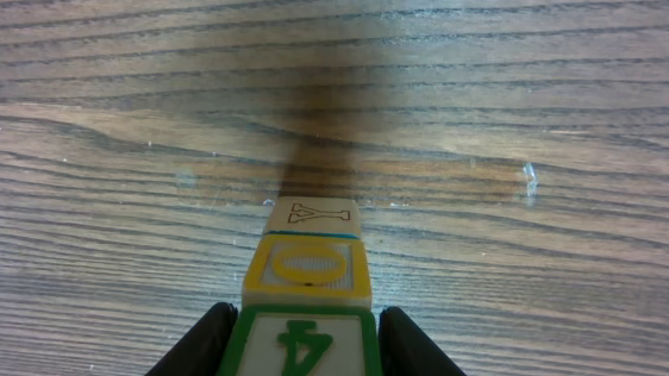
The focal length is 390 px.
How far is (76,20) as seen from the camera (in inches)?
4.97

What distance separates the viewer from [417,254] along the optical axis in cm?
15.0

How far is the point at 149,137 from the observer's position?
13.8cm

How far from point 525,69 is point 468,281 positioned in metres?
0.080

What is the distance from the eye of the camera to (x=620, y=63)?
0.128 metres

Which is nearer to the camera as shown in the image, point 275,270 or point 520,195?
point 275,270

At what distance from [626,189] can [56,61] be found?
8.17 inches

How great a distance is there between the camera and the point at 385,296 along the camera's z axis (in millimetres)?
157

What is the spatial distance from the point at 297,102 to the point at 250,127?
0.75 inches

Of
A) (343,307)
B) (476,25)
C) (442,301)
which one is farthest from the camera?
(442,301)

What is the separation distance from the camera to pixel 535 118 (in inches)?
5.26

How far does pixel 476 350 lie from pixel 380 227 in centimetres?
7.0

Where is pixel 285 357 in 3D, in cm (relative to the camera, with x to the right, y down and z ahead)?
(-0.9, 3.0, 6.8)

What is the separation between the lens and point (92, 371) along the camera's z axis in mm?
173

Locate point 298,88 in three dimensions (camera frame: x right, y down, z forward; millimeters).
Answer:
(-13, -34, 132)

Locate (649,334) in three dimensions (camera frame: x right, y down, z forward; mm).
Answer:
(126, 59, 159)

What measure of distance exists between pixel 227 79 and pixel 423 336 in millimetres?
102

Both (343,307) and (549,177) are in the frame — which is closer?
(343,307)

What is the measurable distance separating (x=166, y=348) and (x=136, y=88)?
11.2 centimetres

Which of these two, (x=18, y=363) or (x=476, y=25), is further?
(x=18, y=363)

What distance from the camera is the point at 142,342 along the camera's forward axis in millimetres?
167

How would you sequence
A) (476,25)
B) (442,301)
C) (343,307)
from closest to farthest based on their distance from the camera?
(343,307), (476,25), (442,301)

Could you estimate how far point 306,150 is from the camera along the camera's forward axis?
13.9cm
